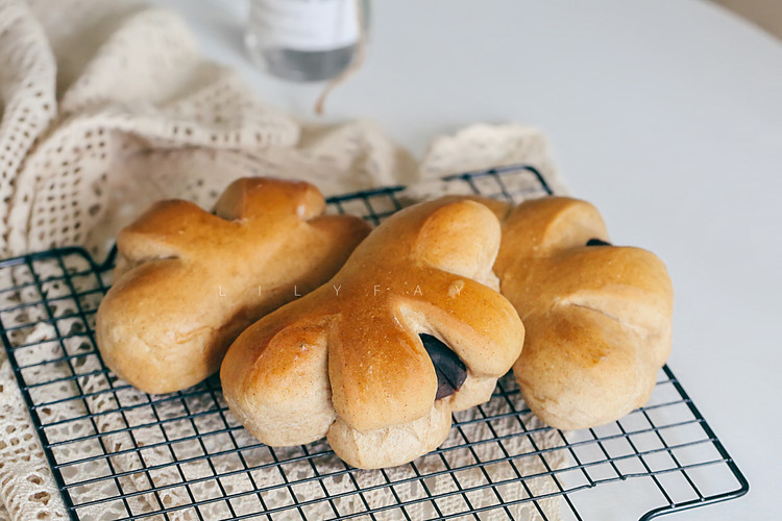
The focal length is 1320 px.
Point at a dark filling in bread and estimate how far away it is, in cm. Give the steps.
Position in the image: (444, 366)
Endpoints: (430, 335), (456, 391)
Span in pixels = sqrt((456 - 430)^2 + (391 - 335)^2) = 62 px
Actual span ≈ 3.0 cm
Depth = focal length * actual span / span in pixels = 1320 * 3.0 / 62 = 63.9 cm
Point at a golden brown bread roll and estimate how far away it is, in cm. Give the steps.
Position in the image: (381, 344)
Endpoints: (253, 433), (497, 248)
Span in pixels = sqrt((497 - 253)^2 + (433 - 248)^2) = 306 px
Actual span ≈ 14.6 cm
Depth = focal length * actual span / span in pixels = 1320 * 14.6 / 306 = 63.0 cm
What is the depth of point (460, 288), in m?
0.630
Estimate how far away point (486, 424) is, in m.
0.690
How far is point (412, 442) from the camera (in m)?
0.633
